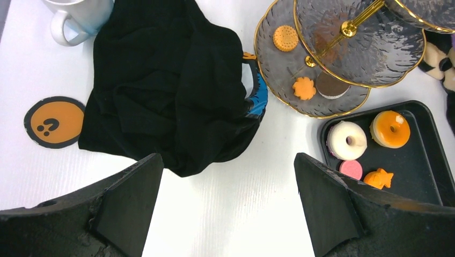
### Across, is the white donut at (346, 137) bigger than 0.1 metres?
No

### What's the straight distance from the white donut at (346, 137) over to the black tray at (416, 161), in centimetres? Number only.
16.7

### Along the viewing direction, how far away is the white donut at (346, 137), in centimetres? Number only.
41.4

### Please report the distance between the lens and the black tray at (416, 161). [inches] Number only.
17.7

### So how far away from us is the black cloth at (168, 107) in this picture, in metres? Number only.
0.341

